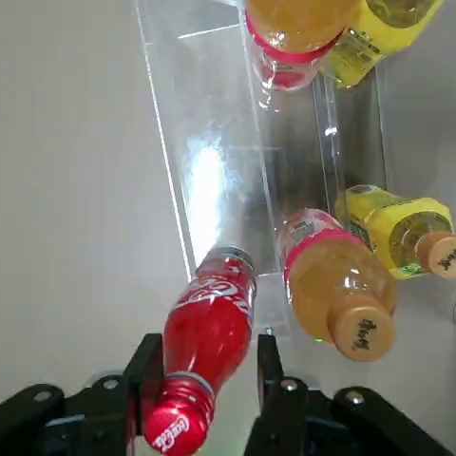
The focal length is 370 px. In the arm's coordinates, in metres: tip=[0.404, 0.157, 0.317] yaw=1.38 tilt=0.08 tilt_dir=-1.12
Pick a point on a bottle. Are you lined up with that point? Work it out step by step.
Bottle: pixel (341, 294)
Spot straight below the gripper: (217, 327)
Error right in the picture ≈ 0.064 m
Error up in the picture ≈ 0.009 m
Picture right, in the arm's axes = (cos(yaw), sin(yaw)) = (cos(1.38), sin(1.38)) = (0.190, 0.982)
Picture up, in the arm's axes = (-sin(yaw), cos(yaw)) = (-0.982, 0.190)
Move = error right * picture right + error up * picture up = 0.064 * (0.190, 0.982) + 0.009 * (-0.982, 0.190) = (0.003, 0.065) m
Goal = tip + move = (0.404, 0.157) + (0.003, 0.065) = (0.407, 0.222) m
Distance to move = sqrt(0.003^2 + 0.065^2) = 0.065 m
Lined up (within 0.02 m)? 0.065 >= 0.02, so no
